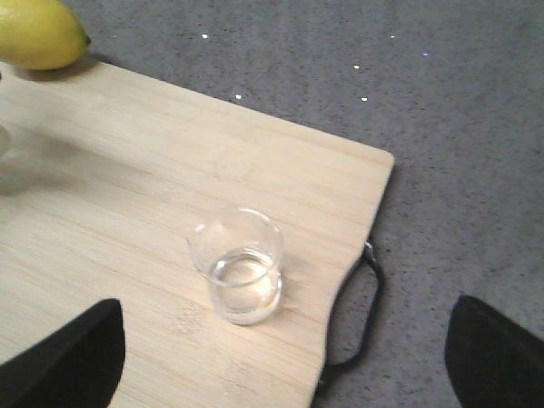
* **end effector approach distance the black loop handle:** 4.5 inches.
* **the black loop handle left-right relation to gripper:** Right.
